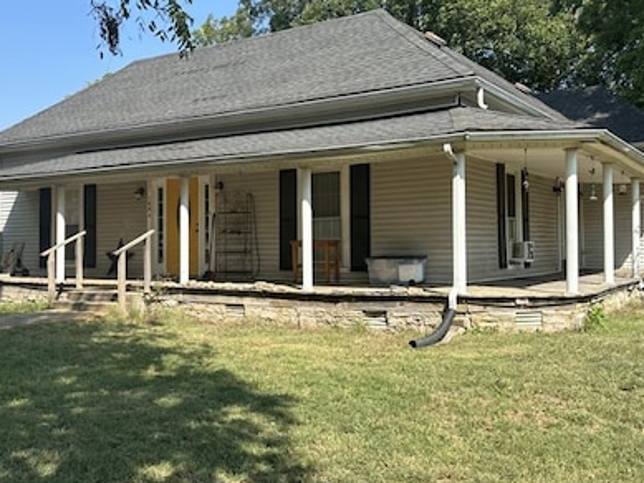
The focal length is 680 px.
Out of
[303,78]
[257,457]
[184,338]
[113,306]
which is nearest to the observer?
[257,457]

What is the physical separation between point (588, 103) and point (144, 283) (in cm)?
1442

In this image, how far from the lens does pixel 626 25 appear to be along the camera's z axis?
61.8 feet

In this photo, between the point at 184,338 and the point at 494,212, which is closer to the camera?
the point at 184,338

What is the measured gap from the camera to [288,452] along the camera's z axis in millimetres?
4544

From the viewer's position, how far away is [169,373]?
6.93 metres

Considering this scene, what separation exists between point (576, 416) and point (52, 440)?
394cm

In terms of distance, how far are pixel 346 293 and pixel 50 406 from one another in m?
5.22

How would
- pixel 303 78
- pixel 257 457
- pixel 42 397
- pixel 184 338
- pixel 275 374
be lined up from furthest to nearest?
pixel 303 78
pixel 184 338
pixel 275 374
pixel 42 397
pixel 257 457

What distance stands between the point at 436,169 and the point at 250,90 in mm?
4692

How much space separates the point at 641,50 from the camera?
743 inches

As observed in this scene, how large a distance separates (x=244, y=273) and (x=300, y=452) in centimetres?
893

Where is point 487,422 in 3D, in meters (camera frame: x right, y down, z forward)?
(1.23, 1.37, 5.34)

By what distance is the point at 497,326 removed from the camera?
932cm

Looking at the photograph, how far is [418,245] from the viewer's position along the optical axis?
466 inches

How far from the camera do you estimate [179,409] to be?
217 inches

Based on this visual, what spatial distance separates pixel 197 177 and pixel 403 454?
965 centimetres

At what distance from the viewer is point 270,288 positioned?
10.7 m

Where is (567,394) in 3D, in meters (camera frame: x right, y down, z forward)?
(2.07, 1.31, 6.13)

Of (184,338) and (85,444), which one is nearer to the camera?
(85,444)

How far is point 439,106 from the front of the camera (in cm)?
1176

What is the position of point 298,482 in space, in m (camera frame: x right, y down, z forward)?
(-0.14, 1.41, 4.03)

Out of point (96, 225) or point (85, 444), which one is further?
point (96, 225)
